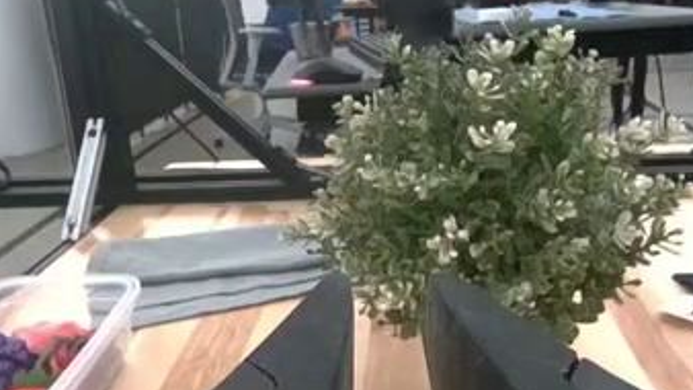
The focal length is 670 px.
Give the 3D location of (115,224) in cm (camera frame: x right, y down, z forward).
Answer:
(-25.7, 3.3, 73.5)

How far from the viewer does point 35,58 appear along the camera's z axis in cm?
406.6

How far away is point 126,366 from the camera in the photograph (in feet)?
1.515

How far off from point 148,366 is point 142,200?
1.238ft

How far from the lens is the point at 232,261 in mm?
602

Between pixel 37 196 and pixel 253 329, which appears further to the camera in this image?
pixel 37 196

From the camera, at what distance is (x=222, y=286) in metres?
0.571

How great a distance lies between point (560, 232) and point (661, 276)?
0.308 meters

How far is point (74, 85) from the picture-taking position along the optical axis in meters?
0.754

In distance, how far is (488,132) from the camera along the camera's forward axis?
292mm

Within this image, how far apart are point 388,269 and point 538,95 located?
0.334ft

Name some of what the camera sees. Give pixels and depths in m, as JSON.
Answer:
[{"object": "bushy potted plant", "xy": [488, 181], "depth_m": 0.296}]

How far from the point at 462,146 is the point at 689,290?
320mm

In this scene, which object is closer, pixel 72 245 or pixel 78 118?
pixel 72 245

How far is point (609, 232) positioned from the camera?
0.289m

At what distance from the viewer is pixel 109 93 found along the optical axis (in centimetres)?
76.0

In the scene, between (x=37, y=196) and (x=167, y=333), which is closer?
(x=167, y=333)

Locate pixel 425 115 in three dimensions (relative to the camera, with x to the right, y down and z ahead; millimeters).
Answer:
(36, -37, 312)
